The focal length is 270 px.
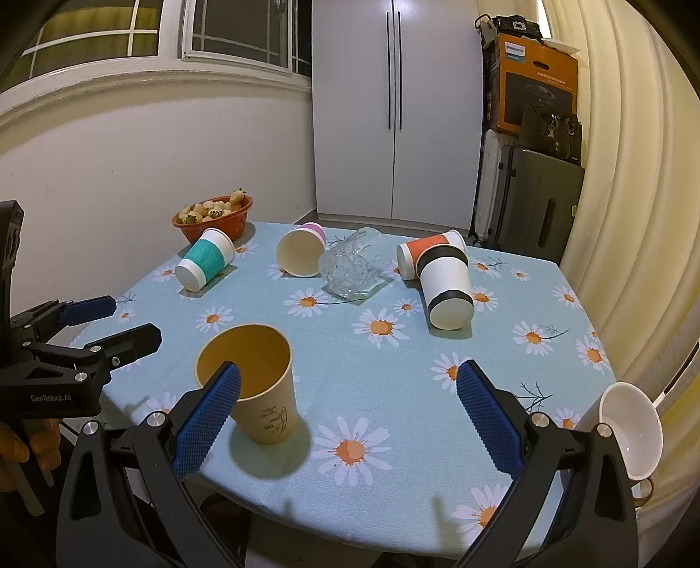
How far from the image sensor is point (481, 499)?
14.1 centimetres

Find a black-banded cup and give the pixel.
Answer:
[446,284]

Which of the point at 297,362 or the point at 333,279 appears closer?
the point at 297,362

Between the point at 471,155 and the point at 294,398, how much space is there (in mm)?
1581

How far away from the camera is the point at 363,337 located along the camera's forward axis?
11.95 inches

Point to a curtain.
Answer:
[635,175]

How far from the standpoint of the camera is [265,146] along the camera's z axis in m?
1.122

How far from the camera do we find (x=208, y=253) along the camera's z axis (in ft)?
1.240

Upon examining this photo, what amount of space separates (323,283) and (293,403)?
23.3 cm

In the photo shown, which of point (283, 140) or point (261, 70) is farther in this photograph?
point (283, 140)

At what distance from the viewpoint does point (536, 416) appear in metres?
0.062

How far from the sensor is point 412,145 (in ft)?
4.461

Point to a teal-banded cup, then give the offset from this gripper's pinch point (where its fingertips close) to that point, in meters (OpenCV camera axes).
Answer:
(206, 264), offset (-0.217, -0.076, 0.244)

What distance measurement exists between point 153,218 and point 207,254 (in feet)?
1.642

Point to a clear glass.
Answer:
(352, 269)

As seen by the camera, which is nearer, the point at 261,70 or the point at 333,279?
the point at 333,279

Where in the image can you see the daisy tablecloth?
[394, 393]

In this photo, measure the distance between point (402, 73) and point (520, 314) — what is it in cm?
148.6

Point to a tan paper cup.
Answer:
[258, 385]

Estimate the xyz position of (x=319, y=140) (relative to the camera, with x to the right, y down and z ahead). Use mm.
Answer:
(-170, -940, 1486)

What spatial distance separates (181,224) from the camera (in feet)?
1.467

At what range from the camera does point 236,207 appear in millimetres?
559

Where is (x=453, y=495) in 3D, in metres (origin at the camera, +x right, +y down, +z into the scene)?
(0.082, 0.158, 0.150)
